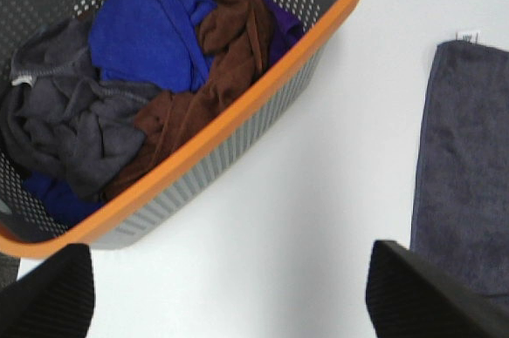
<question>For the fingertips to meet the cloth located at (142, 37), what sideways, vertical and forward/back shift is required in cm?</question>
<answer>8.9 cm left, 3.0 cm up and 38.8 cm forward to reach the cloth located at (142, 37).</answer>
